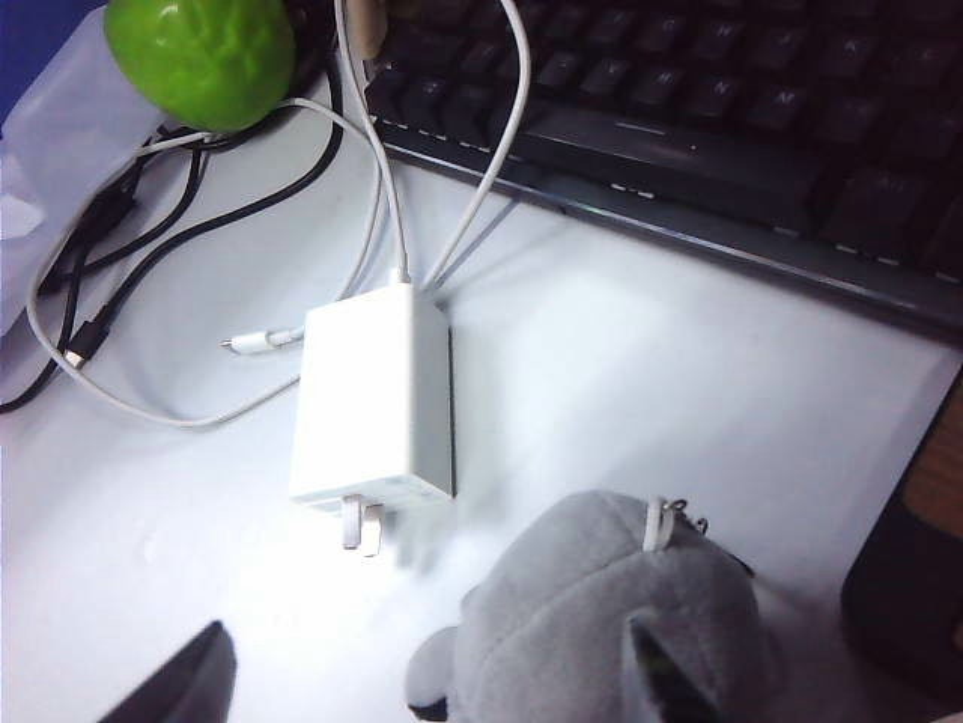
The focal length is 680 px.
The width of the charger near (372, 428) is 1.9in.
Measured from the camera, the charger near (372, 428) is 8.1in away.
The longest visible dimension of the charger near (372, 428) is 2.8in.
